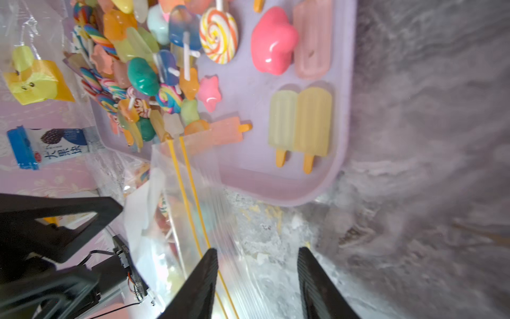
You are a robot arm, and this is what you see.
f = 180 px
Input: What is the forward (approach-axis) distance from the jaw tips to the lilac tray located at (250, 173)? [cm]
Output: Around 3.6cm.
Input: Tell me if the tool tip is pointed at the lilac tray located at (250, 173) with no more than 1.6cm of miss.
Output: No.
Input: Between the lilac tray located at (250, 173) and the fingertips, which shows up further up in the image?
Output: The lilac tray located at (250, 173).
